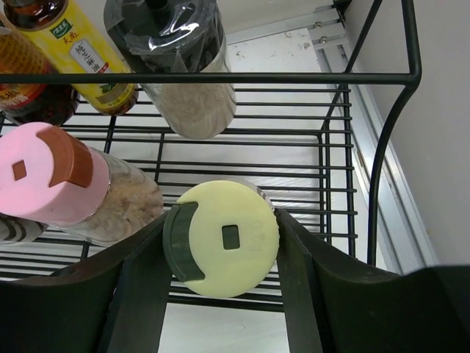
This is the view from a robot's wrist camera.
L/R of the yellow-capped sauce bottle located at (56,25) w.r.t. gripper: left
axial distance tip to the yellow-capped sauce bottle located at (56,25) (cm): 9.7
